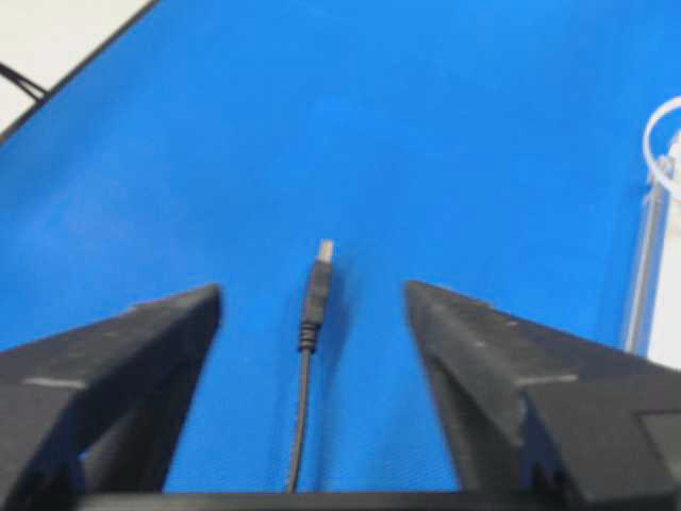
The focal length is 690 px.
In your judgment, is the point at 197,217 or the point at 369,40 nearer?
the point at 197,217

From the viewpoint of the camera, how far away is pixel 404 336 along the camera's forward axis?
257 millimetres

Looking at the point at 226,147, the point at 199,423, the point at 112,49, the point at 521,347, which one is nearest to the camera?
the point at 521,347

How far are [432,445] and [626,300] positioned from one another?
10.7 centimetres

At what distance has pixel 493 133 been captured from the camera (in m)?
0.328

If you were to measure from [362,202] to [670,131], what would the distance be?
165mm

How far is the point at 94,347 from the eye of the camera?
9.8cm

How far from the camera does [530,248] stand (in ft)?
0.948

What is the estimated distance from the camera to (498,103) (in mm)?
341

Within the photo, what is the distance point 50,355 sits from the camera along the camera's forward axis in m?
0.094

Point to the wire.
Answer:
(310, 330)

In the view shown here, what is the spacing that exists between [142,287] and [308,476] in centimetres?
9.4

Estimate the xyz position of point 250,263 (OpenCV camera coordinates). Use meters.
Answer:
(-0.033, -0.001, 0.270)

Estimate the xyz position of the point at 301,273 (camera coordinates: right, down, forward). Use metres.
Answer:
(-0.013, 0.003, 0.270)

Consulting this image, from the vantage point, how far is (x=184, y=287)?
26.0cm

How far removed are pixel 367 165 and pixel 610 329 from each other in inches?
4.79

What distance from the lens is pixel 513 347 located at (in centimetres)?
9.9

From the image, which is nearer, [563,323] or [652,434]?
[652,434]
